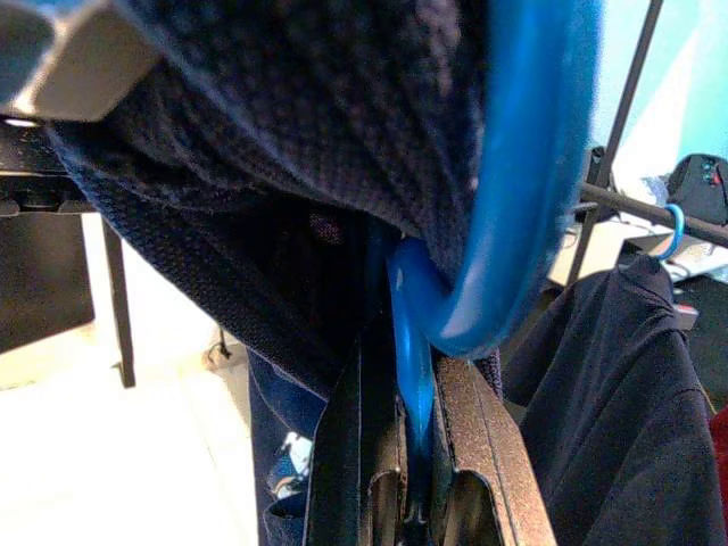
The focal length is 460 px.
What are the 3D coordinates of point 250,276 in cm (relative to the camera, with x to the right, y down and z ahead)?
(-2.1, 0.1, 9.2)

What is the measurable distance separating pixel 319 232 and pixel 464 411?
5.2cm

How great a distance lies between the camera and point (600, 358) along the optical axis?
45.6 centimetres

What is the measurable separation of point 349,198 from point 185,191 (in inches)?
1.07

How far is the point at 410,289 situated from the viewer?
6.9 centimetres

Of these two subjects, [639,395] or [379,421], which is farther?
[639,395]

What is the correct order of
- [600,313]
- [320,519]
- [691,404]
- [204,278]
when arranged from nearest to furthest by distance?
[320,519] < [204,278] < [691,404] < [600,313]

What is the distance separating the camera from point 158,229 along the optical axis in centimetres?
8.1

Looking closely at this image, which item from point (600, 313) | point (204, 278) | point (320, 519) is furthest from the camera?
point (600, 313)

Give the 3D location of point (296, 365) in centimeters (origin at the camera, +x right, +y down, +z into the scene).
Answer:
(-1.3, 2.1, 10.1)

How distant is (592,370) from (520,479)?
1.508 feet

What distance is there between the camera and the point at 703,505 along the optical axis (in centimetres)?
33.1

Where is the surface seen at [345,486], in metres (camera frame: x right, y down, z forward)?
(-0.002, 0.029, 0.063)

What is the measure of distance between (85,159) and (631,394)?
1.480 feet

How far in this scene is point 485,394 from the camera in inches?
2.94

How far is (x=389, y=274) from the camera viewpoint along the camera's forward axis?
0.077m

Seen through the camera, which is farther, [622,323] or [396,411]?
[622,323]

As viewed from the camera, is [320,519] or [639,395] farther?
[639,395]

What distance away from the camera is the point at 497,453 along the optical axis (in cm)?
6.7

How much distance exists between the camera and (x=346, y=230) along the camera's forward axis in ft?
0.343

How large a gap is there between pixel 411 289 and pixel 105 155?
0.047 m

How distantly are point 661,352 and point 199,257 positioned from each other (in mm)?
423

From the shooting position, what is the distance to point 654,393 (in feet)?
1.280
